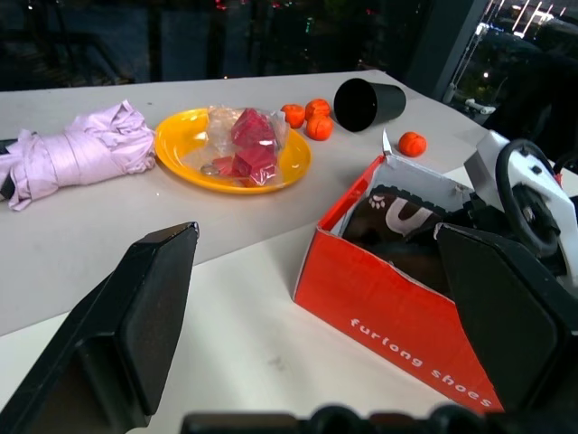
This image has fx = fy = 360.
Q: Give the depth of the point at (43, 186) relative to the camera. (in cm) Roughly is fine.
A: approx. 32 centimetres
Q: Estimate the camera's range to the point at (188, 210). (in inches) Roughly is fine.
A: approx. 14 inches
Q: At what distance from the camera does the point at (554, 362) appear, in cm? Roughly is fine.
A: approx. 6 centimetres
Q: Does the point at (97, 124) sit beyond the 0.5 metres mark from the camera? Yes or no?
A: no
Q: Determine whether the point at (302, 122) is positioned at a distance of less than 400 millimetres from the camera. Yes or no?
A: no
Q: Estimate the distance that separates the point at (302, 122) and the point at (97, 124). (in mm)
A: approx. 300 millimetres
